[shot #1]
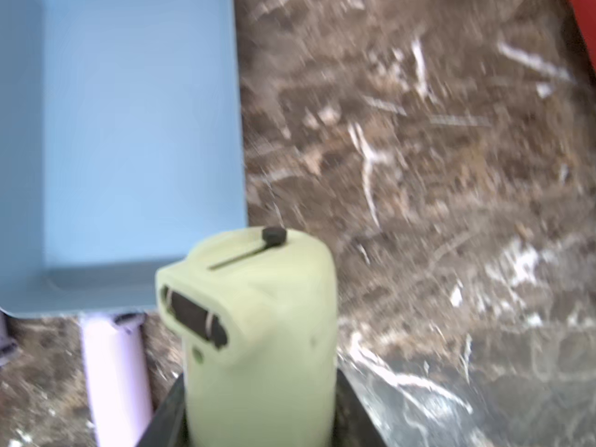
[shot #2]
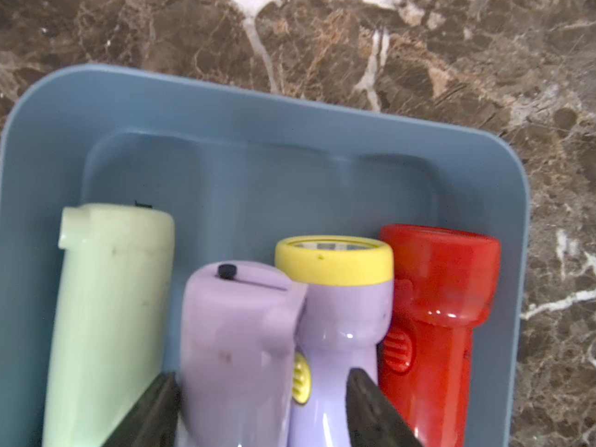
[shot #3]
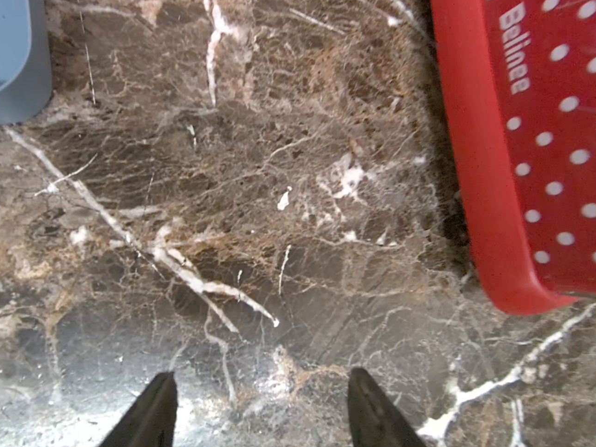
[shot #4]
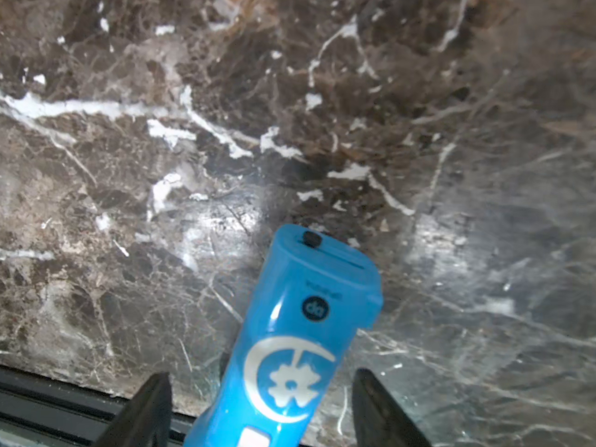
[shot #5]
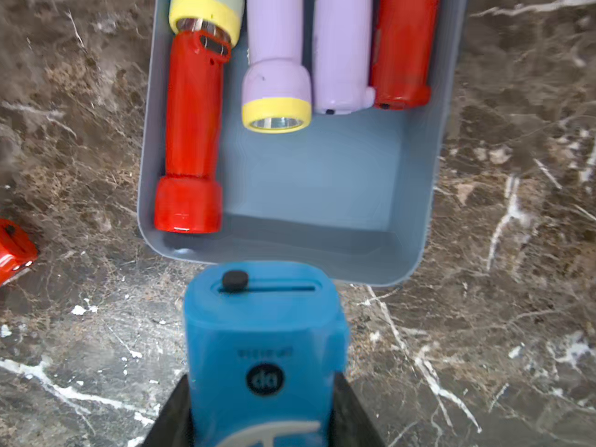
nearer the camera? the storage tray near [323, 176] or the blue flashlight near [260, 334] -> The blue flashlight.
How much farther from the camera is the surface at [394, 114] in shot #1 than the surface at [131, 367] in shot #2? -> 139 mm.
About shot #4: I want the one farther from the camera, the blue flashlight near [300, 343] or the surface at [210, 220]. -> The surface at [210, 220].
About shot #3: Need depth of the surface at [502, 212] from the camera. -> ~192 mm.
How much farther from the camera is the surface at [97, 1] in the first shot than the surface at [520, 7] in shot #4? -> 154 mm.
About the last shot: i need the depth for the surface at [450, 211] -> ~256 mm.
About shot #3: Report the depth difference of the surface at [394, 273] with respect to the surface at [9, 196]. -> ~76 mm.
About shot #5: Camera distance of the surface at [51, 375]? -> ~236 mm.
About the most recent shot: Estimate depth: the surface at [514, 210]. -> ~261 mm.
